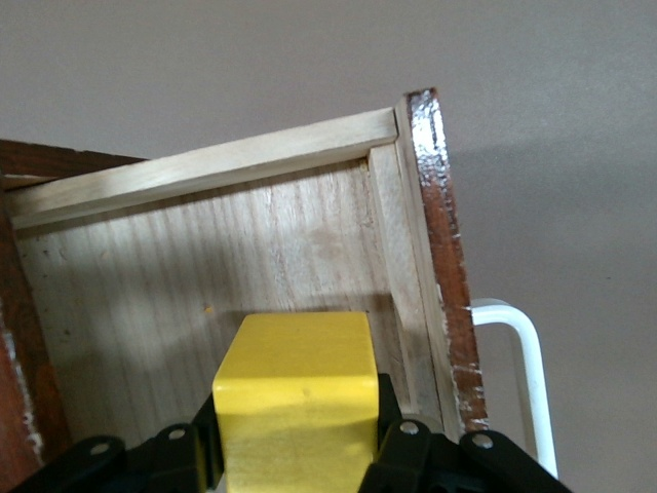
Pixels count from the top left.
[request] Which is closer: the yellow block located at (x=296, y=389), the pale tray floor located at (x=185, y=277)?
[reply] the yellow block
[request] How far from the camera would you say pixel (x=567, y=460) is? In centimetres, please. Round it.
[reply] 31cm
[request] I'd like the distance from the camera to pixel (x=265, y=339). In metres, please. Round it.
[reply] 0.15m
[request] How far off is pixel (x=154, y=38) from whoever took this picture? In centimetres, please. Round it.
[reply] 30cm
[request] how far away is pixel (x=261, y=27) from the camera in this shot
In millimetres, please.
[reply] 292mm
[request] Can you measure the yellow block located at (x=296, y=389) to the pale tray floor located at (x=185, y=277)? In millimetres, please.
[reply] 101mm
